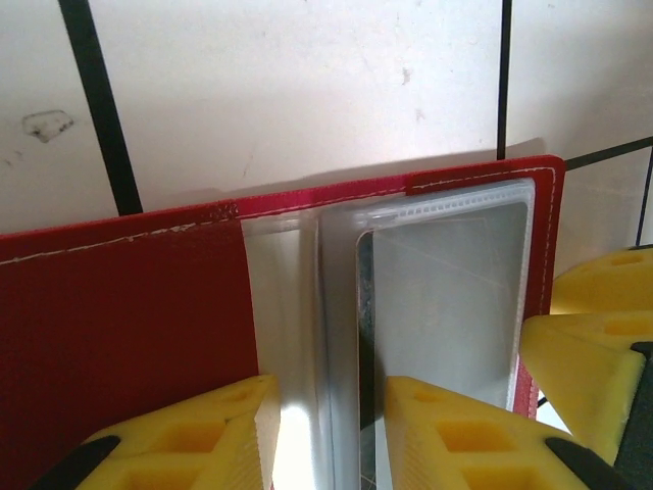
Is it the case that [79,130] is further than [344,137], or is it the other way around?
[344,137]

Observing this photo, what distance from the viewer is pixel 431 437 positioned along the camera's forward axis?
2.52 inches

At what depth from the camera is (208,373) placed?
0.264ft

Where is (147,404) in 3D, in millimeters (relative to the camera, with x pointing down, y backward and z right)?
(30, -76, -33)

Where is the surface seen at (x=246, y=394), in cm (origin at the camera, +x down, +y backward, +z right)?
(2.9, -8.0, -1.5)

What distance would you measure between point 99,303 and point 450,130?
8.9 cm

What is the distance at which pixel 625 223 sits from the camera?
17.1 centimetres

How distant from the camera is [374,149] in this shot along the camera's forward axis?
0.308ft

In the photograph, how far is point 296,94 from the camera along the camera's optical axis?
81 mm

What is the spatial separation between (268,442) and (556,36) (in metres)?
0.134

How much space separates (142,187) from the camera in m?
0.070

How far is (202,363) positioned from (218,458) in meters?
0.024

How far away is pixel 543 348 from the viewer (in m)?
0.117

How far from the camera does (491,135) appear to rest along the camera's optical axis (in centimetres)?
11.3

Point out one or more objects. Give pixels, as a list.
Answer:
- clear sleeves (306, 306)

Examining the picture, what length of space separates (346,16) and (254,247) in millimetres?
51

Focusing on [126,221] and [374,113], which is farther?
[374,113]

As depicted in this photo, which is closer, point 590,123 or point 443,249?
point 443,249
